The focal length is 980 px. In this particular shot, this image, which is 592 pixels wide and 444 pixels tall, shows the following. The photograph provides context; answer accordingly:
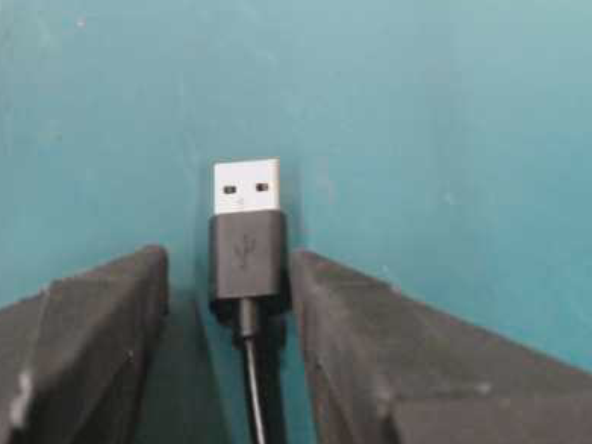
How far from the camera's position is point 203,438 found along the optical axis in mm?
149

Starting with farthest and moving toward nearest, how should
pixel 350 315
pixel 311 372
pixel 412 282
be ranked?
pixel 412 282, pixel 311 372, pixel 350 315

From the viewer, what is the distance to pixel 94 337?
111 millimetres

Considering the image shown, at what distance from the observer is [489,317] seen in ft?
0.552

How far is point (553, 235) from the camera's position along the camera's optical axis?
0.590 ft

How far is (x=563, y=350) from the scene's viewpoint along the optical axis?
168 millimetres

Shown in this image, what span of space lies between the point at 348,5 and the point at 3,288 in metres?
0.088

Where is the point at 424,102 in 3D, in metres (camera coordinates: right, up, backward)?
(0.024, 0.022, -0.188)

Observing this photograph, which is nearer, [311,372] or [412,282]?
[311,372]

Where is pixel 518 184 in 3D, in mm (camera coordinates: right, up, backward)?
(41, 7, -184)

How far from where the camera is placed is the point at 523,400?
89 millimetres

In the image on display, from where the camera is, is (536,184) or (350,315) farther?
(536,184)

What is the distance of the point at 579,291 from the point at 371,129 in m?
0.046

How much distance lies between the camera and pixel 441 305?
0.549 feet

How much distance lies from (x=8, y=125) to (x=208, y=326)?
0.051 metres

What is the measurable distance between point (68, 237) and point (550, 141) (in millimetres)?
93

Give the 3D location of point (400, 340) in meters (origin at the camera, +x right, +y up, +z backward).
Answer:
(0.011, -0.013, -0.107)

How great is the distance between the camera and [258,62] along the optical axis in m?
0.186

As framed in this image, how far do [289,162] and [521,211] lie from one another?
0.043m

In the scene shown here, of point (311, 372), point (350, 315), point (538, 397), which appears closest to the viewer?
point (538, 397)

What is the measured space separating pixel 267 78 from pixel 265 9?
0.016 m

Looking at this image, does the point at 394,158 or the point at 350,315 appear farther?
the point at 394,158

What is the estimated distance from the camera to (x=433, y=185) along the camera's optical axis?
17.9cm
